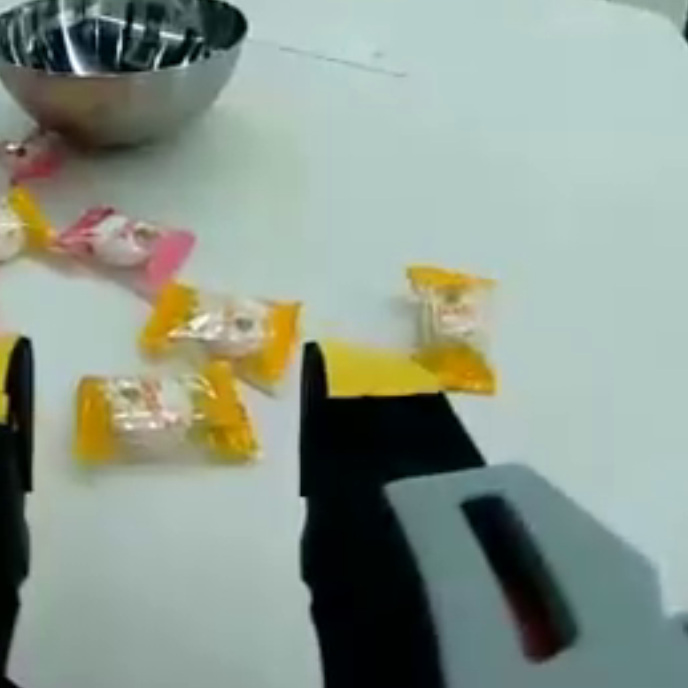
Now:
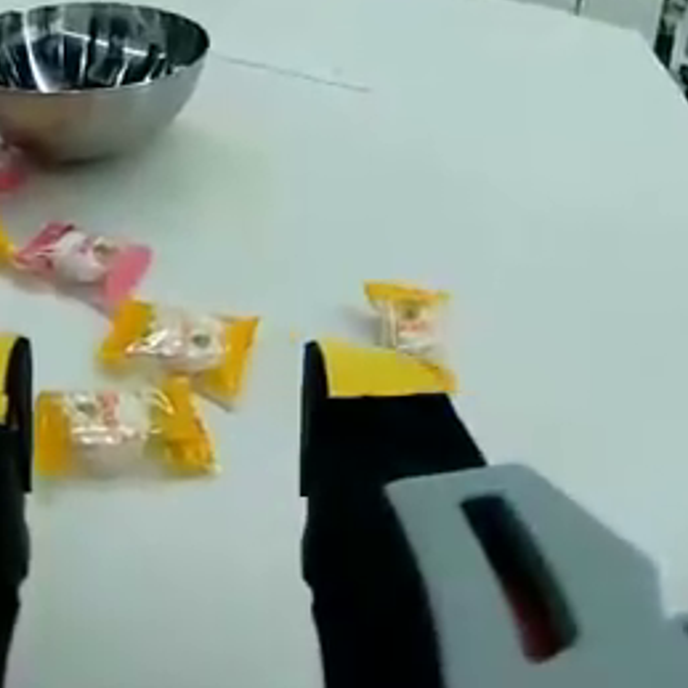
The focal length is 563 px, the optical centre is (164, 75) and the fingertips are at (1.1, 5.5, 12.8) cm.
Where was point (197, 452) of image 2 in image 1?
[240, 439]
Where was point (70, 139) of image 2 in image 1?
[109, 124]
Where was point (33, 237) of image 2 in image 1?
[73, 222]
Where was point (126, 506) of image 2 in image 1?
[168, 491]
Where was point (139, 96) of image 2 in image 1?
[177, 80]
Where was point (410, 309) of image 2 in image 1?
[452, 293]
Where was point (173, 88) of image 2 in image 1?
[211, 73]
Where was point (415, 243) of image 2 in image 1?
[456, 224]
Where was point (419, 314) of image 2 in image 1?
[461, 298]
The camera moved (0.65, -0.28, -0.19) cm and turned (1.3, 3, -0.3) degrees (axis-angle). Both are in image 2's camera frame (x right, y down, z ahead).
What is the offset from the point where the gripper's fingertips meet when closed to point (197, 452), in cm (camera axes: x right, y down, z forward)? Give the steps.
In image 1: (240, 439)
Lens distortion: too large to triangulate
Estimated depth ≈ 19.8 cm
Right of the camera ≈ 1.4 cm
Down from the camera ≈ 15.9 cm
From the fingertips = (right, down, depth) - fingertips = (1.4, 15.9, 19.8) - (1.1, 5.5, 12.8) = (0.3, 10.4, 7.0) cm
Between the fingers? no
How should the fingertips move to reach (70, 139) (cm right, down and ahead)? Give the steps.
In image 1: (109, 124)
Lens distortion: small
Corrected for the turn = (109, 124) rotated by (-1.3, -3, 0.3) degrees = (79, 137)
Disparity in x = 79 - 70 = 9 px, too small to triangulate
Estimated depth ≈ 36.6 cm
Right of the camera = (x - centre x) * depth / focal length = (70 - 164) * 36.6 / 563 = -6.1 cm
Down from the camera = (y - centre y) * depth / focal length = (139 - 75) * 36.6 / 563 = 4.2 cm
From the fingertips = (right, down, depth) - fingertips = (-6.1, 4.2, 36.6) - (1.1, 5.5, 12.8) = (-7.2, -1.3, 23.8) cm
Between the fingers? no
